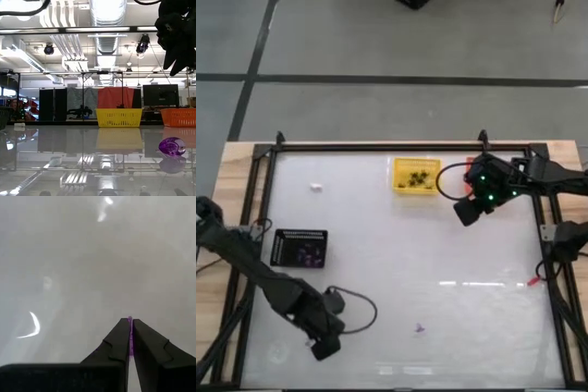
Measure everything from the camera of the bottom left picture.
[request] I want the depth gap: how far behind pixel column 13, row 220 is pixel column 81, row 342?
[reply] roughly 42 mm
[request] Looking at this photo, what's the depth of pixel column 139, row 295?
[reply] roughly 147 mm
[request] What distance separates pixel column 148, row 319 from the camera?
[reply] roughly 158 mm
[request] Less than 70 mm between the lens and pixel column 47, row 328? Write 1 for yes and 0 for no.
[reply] 0
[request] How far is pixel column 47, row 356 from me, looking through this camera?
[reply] roughly 158 mm
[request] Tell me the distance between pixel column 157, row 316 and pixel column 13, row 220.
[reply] roughly 133 mm
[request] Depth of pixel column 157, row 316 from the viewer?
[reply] roughly 158 mm
